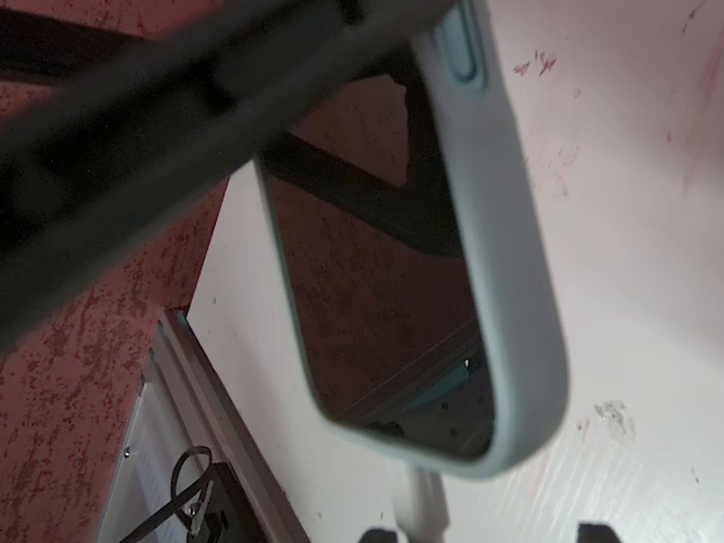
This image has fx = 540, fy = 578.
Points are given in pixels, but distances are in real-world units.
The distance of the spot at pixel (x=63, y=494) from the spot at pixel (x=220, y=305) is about 32.6 cm.
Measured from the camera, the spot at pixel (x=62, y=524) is 69.0 cm away.
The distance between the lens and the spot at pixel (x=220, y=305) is 50.0 cm.
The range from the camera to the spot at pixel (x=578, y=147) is 21.4 cm.
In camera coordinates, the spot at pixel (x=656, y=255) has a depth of 17.9 cm.
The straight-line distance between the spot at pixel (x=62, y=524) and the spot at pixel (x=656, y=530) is 68.9 cm.
